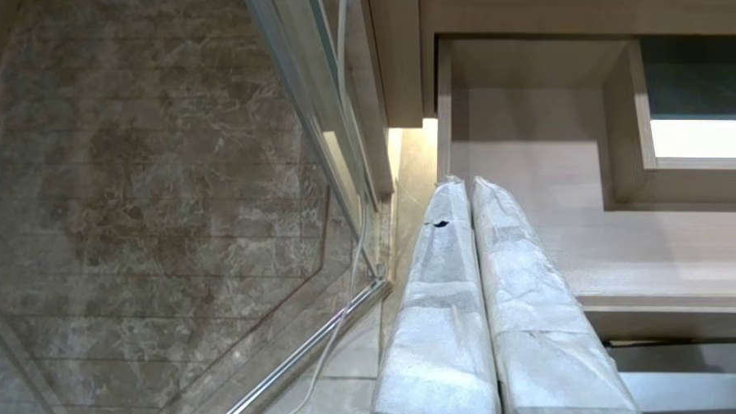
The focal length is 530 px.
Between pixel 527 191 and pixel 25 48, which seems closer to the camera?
pixel 527 191

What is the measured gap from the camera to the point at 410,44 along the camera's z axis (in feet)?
2.067

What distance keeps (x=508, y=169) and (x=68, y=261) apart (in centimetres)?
75.6

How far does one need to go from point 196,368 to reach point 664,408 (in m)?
0.676

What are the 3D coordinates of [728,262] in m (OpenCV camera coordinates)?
(0.454, 0.070, 0.621)

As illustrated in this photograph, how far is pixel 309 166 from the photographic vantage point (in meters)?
0.979

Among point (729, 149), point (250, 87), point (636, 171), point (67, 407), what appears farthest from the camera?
point (250, 87)

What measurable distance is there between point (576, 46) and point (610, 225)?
0.231m

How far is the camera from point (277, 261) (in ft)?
3.008

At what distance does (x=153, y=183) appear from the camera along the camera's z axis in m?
0.996

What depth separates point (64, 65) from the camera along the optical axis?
1.124m

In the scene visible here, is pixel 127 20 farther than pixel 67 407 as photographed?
Yes

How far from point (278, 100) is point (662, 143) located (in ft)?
2.228

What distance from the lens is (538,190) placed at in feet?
2.253

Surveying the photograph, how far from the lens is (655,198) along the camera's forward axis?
0.651 metres

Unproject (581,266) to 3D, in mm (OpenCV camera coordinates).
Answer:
(268, 75, 642)

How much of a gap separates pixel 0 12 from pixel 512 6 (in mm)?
1105

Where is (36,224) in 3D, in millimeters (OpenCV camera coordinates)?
(-583, 31, 984)

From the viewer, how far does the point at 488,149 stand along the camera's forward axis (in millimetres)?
718

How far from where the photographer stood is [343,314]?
848 mm

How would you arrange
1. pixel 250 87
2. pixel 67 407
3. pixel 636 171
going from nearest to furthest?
pixel 636 171 → pixel 67 407 → pixel 250 87

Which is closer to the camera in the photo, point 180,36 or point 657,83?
point 657,83

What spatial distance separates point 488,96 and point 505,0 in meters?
0.205
